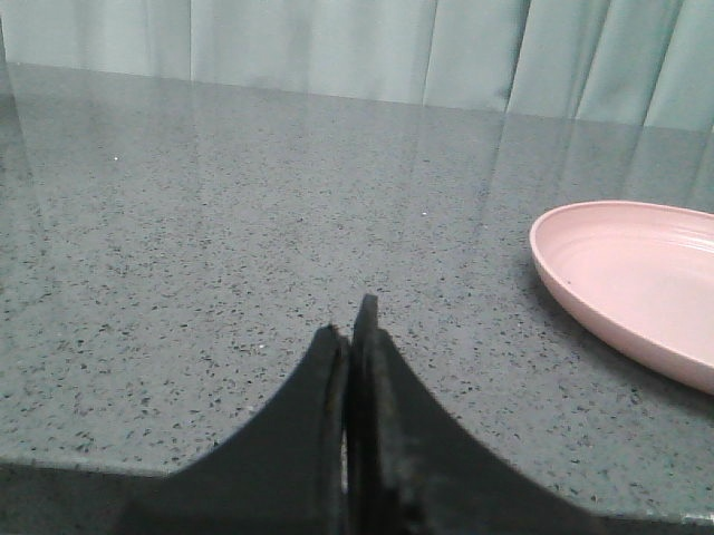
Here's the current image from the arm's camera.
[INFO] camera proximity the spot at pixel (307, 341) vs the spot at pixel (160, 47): spot at pixel (307, 341)
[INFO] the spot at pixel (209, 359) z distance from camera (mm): 230
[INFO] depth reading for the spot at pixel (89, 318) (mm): 248
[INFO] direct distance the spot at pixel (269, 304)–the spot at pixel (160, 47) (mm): 586
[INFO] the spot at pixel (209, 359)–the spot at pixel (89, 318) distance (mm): 63
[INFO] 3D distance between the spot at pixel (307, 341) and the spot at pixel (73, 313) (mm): 107
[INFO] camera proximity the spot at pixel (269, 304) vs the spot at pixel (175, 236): spot at pixel (269, 304)
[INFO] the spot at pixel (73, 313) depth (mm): 251
